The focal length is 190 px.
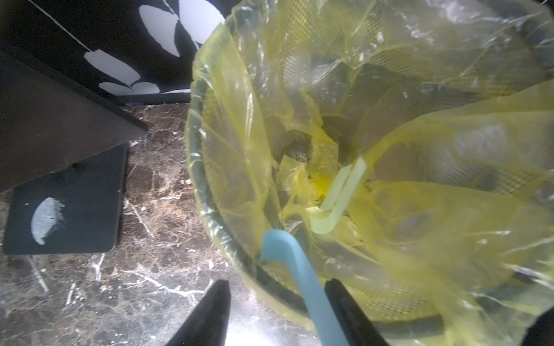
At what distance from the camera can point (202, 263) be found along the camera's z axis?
377 mm

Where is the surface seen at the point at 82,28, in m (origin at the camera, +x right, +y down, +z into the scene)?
(-0.315, -0.228, 0.319)

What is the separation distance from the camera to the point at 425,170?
0.605 ft

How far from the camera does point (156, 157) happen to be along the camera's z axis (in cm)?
43.0

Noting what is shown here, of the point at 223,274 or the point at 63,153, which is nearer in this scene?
the point at 63,153

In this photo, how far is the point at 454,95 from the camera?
0.525ft

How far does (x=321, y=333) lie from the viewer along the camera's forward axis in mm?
75

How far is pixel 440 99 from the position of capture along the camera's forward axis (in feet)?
0.563

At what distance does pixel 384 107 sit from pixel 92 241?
0.566m

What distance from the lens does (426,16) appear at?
142 millimetres

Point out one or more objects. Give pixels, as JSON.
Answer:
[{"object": "yellow-lined mesh bin", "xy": [233, 143]}]

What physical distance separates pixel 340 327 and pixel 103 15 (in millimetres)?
463

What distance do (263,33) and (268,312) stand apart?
1.273 ft

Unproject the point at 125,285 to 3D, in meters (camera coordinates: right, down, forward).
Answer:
(-0.294, 0.200, 0.384)

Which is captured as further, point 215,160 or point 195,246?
point 195,246

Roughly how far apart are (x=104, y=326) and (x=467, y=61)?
63.2cm

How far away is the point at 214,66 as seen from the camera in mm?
135
